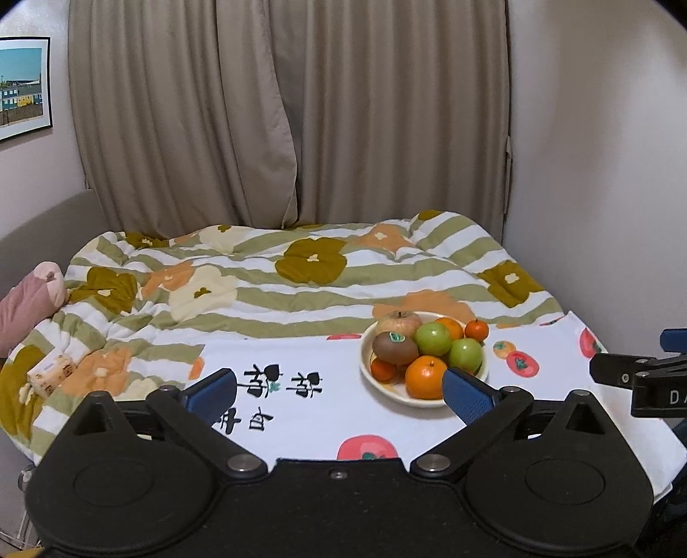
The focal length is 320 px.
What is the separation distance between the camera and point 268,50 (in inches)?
38.52

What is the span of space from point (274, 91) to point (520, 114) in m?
1.084

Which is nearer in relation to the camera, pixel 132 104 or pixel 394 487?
pixel 394 487

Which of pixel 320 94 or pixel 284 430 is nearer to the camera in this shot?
pixel 284 430

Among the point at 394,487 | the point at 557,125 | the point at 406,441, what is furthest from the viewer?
the point at 557,125

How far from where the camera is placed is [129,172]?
50.38 inches

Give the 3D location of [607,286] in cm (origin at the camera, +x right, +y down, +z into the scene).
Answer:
(89.5, -3.8, 78.3)

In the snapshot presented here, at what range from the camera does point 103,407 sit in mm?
73

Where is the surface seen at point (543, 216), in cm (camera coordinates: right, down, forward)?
(86.8, -34.7, 112.1)

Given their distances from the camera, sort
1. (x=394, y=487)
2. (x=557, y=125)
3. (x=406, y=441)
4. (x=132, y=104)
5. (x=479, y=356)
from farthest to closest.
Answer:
(x=132, y=104), (x=557, y=125), (x=479, y=356), (x=406, y=441), (x=394, y=487)

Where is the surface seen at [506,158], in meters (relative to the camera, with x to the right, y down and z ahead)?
(0.796, -0.663, 1.263)

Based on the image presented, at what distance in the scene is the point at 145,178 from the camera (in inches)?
51.04

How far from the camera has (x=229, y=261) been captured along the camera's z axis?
3.828ft

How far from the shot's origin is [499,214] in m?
1.435

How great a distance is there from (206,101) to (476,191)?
1.353 metres

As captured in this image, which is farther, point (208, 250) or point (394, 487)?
point (208, 250)

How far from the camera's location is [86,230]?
1174 mm

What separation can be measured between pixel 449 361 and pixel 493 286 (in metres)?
0.653

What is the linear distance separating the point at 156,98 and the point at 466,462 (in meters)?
1.634

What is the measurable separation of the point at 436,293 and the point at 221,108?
1145 mm

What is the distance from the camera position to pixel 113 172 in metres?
1.245

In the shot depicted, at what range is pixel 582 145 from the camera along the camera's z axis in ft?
2.571

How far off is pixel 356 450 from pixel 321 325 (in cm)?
52.2
